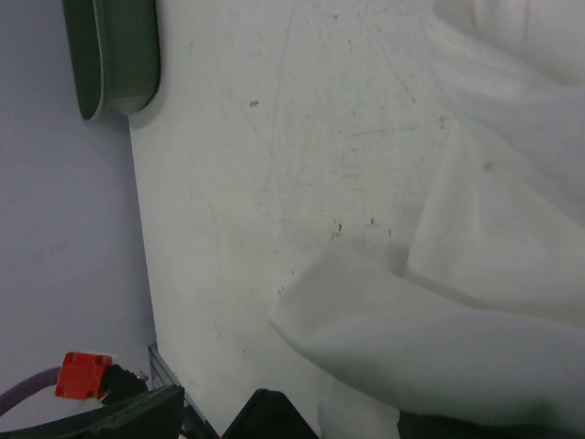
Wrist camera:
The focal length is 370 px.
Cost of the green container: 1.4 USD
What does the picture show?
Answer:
A scuffed white surface with crumpled white fabric on it, a green container near the top left, and a red connector with a purple cable at the lower left.
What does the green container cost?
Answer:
The green container costs 1.4 USD.
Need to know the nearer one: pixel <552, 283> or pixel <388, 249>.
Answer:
pixel <552, 283>
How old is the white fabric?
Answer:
Can't tell from the photo.
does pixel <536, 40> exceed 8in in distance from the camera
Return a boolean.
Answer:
false
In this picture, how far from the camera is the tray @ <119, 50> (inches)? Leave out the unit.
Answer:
13.4
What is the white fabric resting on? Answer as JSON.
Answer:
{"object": "white fabric", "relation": "on", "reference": "white surface"}
